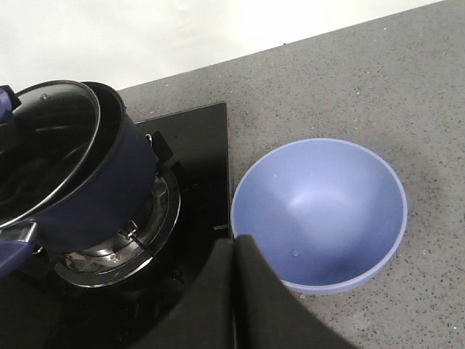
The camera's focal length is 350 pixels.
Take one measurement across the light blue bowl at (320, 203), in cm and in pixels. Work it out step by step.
Actual size ≈ 14.9 cm
Edges: (265, 155), (381, 267)
Size in pixels = √((381 - 265)² + (267 - 155)²) = 161 px
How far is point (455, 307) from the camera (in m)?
0.30
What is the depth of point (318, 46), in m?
0.56
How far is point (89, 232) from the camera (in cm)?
33.8
